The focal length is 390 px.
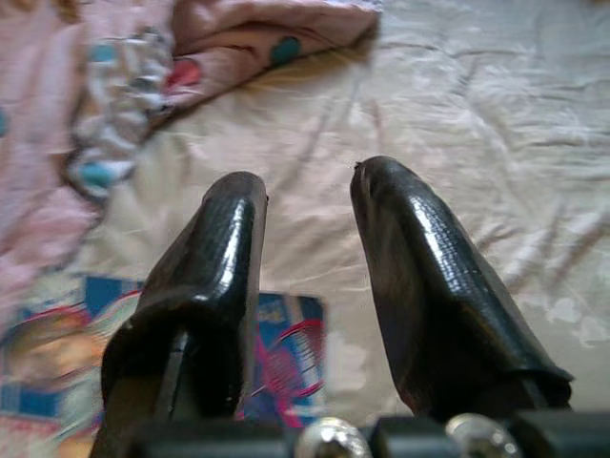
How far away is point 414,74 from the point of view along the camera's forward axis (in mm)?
519

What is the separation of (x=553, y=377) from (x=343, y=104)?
439mm

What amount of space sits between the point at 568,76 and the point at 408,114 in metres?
0.260

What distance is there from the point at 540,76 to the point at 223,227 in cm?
60.9

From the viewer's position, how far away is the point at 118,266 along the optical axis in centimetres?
29.9

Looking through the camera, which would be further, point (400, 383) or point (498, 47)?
point (498, 47)

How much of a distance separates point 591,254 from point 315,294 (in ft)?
0.819

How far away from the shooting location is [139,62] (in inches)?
15.18

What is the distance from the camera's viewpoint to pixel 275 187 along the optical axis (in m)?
0.371

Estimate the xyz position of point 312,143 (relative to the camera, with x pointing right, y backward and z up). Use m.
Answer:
(0.008, -0.417, 0.091)

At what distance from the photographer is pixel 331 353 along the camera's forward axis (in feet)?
0.888

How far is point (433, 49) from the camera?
1.854ft

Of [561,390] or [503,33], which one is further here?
[503,33]

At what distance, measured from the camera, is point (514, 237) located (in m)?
0.347

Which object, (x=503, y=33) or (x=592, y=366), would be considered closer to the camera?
(x=592, y=366)

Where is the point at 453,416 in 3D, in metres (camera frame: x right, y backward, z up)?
(0.029, -0.073, -0.036)

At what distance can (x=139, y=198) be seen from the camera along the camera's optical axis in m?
0.347
